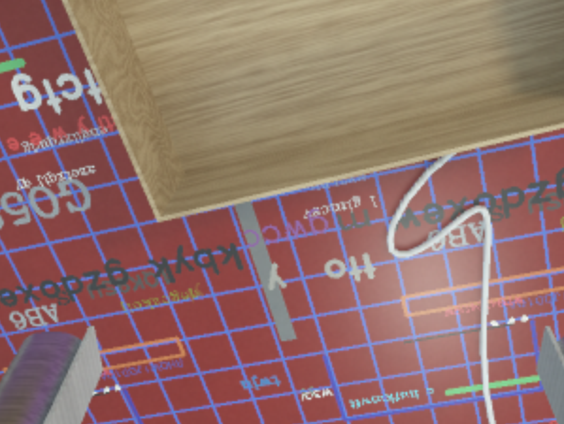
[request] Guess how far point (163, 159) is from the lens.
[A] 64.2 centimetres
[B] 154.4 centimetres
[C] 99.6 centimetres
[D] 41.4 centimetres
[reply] [D] 41.4 centimetres
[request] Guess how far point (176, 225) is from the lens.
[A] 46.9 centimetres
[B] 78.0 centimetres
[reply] [A] 46.9 centimetres
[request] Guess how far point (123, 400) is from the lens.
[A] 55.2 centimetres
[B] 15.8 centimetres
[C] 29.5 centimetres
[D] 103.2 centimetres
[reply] [A] 55.2 centimetres
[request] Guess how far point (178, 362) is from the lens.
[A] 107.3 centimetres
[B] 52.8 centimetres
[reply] [B] 52.8 centimetres
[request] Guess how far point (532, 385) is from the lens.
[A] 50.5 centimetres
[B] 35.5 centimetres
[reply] [A] 50.5 centimetres
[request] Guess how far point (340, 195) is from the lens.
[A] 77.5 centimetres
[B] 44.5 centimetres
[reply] [B] 44.5 centimetres
